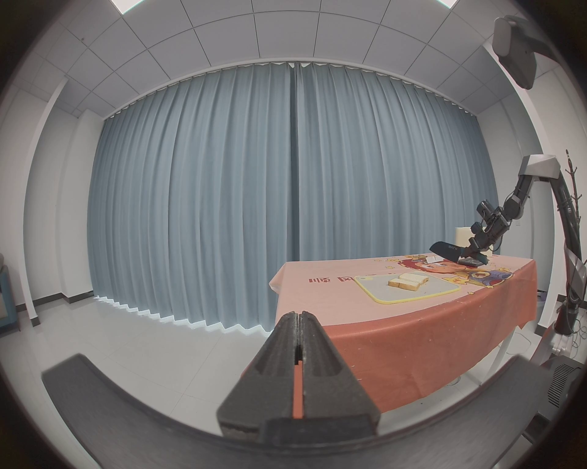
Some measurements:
Which has the lower depth value, point x=404, y=242 or point x=360, y=357?
Point x=360, y=357, I think.
What's the z-distance of point x=388, y=219 from the camera?
About 4.2 ft.
Measure how far point x=388, y=219 and point x=346, y=188 are from each other.
1.5 ft
What's the camera's distance to point x=345, y=102?
Estimated at 4.3 ft.
How far is point x=378, y=212 from me, looking through this camera?
4.3 ft, roughly.
How far from point x=345, y=102 is point x=325, y=175?
It comes to 3.0 ft.
